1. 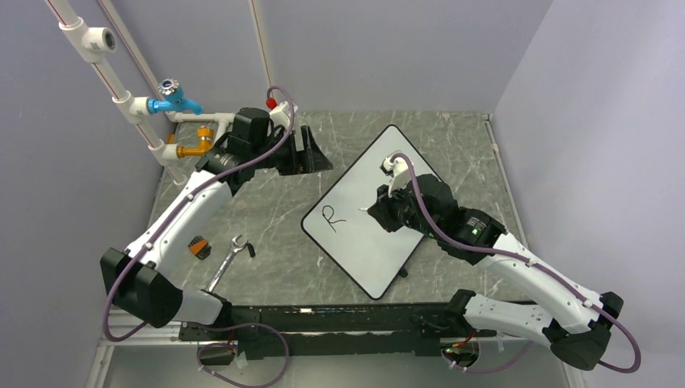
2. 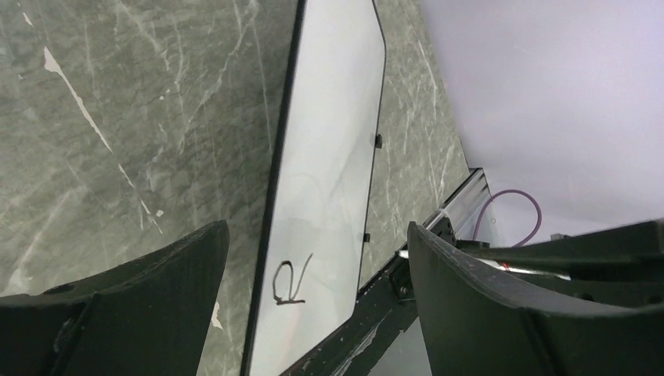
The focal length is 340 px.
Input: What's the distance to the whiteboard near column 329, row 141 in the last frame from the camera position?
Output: 12.4 inches
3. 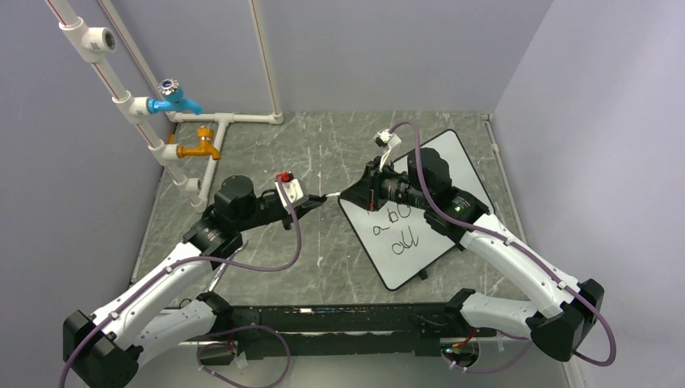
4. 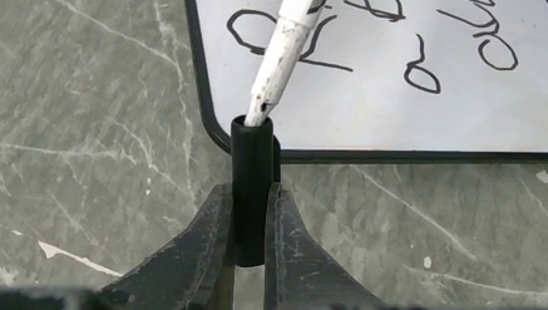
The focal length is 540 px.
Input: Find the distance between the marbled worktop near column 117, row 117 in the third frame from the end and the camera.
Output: 13.0 inches
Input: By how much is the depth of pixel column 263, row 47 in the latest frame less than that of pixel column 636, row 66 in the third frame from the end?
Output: 9.4 inches
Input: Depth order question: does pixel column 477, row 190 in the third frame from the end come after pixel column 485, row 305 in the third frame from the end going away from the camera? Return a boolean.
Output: True
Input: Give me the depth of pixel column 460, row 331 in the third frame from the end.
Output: 3.4 inches
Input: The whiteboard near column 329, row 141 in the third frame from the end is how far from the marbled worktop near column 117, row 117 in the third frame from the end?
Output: 8.3 inches
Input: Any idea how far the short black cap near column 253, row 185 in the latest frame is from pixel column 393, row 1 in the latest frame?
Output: 9.8 inches
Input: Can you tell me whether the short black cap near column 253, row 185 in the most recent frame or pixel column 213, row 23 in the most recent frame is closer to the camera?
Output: The short black cap near column 253, row 185 in the most recent frame
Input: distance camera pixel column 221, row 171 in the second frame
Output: 15.6 inches
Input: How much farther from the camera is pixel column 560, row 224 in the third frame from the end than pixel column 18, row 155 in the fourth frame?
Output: 9.2 inches
